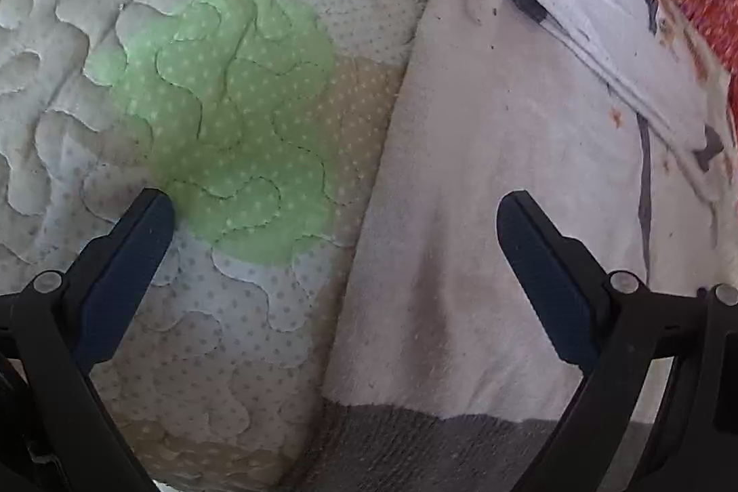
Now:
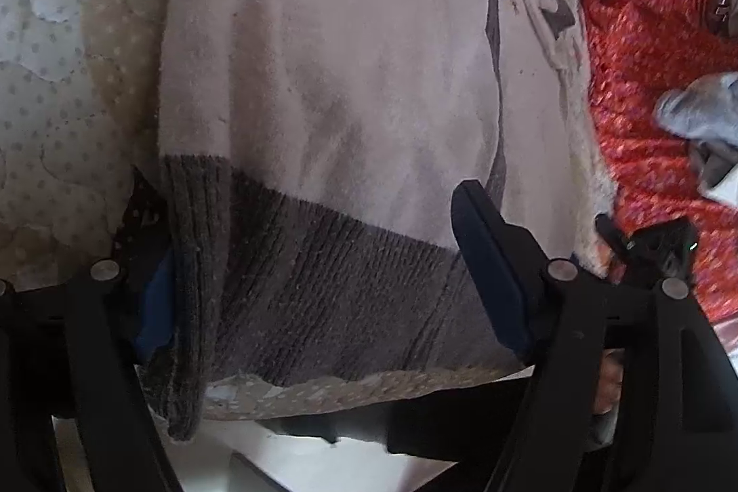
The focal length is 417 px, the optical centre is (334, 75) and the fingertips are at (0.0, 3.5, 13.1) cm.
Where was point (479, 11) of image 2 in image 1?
[633, 195]
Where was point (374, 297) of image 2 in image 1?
[518, 466]
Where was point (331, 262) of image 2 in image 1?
[486, 450]
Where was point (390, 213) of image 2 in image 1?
[539, 406]
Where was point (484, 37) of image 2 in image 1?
[637, 223]
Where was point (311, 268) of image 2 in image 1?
[470, 456]
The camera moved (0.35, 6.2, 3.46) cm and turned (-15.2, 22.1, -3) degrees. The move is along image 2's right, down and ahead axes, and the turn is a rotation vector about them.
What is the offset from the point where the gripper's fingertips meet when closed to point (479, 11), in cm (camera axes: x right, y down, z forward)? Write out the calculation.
Match in image 1: (633, 195)
Lens distortion: too large to triangulate
Depth ~ 25.9 cm
Right of the camera ~ 9.5 cm
Down from the camera ~ -4.1 cm
From the fingertips = (right, down, depth) - fingertips = (9.5, -4.1, 25.9) - (0.0, 3.5, 13.1) = (9.5, -7.6, 12.8) cm
If I closed now, would that point be between the fingertips? no
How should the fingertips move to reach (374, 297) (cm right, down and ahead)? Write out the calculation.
Match in image 1: (518, 466)
Lens distortion: too large to triangulate
Depth ~ 15.3 cm
Right of the camera ~ 1.6 cm
Down from the camera ~ 9.1 cm
From the fingertips = (right, down, depth) - fingertips = (1.6, 9.1, 15.3) - (0.0, 3.5, 13.1) = (1.6, 5.6, 2.2) cm
If I closed now, would that point be between the fingertips? no
